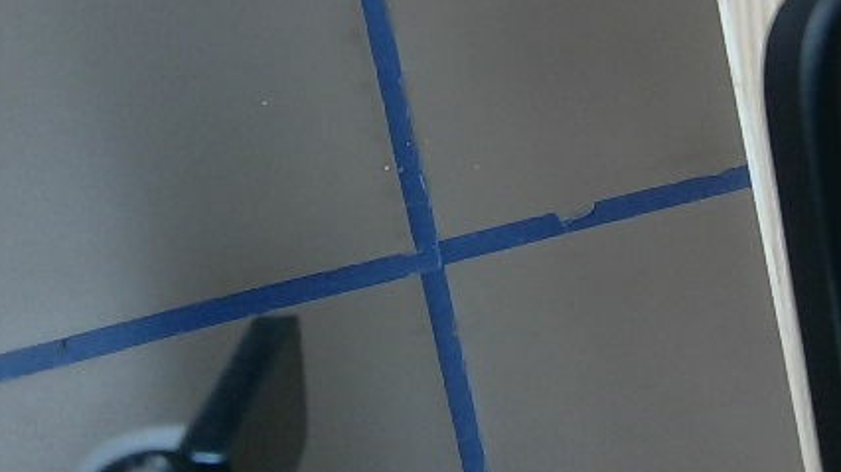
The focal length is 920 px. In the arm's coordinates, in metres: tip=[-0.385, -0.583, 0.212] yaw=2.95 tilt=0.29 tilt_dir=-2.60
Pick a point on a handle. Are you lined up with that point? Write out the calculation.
Handle: at (812, 243)
Where the gripper would land: (440, 211)
Error right in the image: about 0.025 m
Error up in the image: about 0.021 m (measured parallel to the ground, though from here the point appears below the landing spot)
Image right, in the arm's axes = (cos(yaw), sin(yaw)) = (cos(2.95), sin(2.95)) = (-0.982, 0.190)
Image up, in the arm's axes = (-sin(yaw), cos(yaw)) = (-0.190, -0.982)
Move = error right * image right + error up * image up = 0.025 * (-0.982, 0.190) + 0.021 * (-0.190, -0.982) = (-0.029, -0.016) m
Goal = tip + move = (-0.385, -0.583) + (-0.029, -0.016) = (-0.414, -0.599) m
Distance to move = sqrt((-0.029)^2 + (-0.016)^2) = 0.033 m
Lined up (within 0.02 m)? 0.033 >= 0.02, so no
